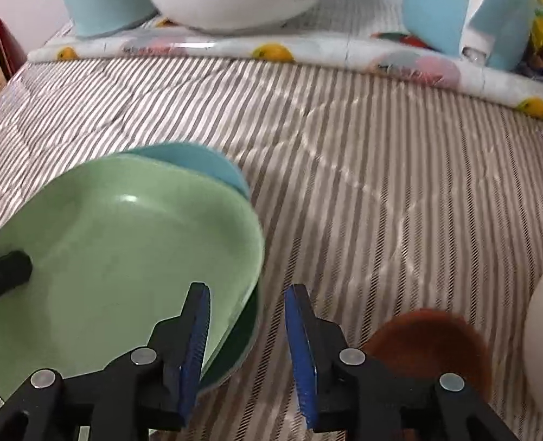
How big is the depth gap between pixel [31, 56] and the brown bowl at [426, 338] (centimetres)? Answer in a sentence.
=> It's 17.9cm farther away.
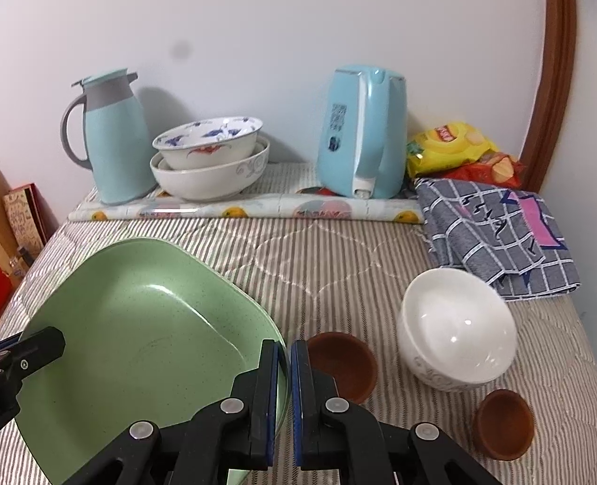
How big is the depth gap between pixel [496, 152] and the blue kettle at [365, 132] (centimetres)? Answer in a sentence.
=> It's 7.4cm farther away.
